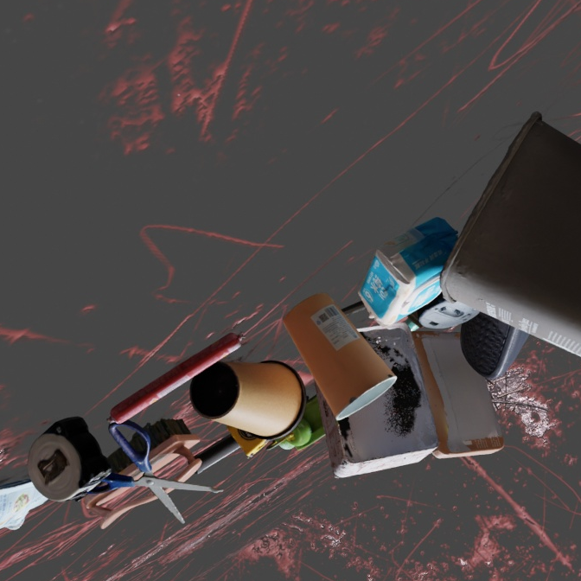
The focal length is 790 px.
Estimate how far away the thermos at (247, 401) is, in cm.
87.9
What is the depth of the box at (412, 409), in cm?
105.6
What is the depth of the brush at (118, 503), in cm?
89.7
